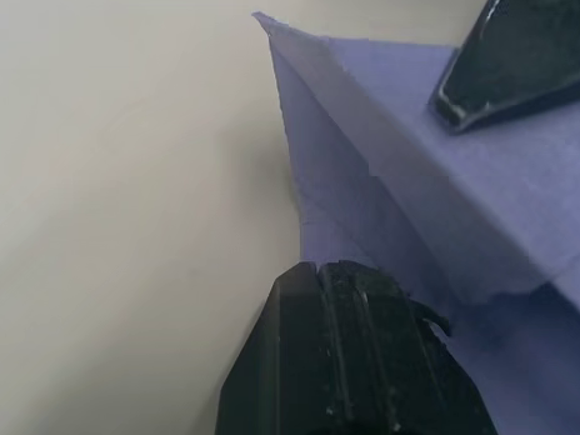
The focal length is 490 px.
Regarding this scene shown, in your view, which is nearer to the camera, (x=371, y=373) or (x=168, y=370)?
(x=371, y=373)

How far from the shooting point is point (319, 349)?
6.2cm

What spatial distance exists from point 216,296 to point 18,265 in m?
0.040

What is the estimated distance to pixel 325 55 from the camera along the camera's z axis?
0.075 m

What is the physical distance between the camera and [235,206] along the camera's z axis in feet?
0.360

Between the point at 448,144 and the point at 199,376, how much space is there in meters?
0.057

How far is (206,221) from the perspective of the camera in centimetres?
10.7

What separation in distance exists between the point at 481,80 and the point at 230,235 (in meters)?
0.059

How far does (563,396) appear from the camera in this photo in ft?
0.256

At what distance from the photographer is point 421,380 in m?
0.060

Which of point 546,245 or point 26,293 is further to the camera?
point 26,293

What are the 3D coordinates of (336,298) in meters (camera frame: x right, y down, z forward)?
(0.007, 0.011, 0.069)

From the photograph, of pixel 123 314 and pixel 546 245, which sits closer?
pixel 546 245

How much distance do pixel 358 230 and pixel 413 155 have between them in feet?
0.097

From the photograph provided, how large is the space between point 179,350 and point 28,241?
4.0 centimetres

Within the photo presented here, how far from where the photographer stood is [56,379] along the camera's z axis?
85mm

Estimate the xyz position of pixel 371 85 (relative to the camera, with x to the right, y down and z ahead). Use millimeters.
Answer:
(12, -19, 72)

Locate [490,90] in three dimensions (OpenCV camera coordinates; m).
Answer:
(0.027, -0.017, 0.066)

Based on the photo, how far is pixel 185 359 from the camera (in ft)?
0.290

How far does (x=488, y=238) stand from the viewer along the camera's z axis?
67 mm
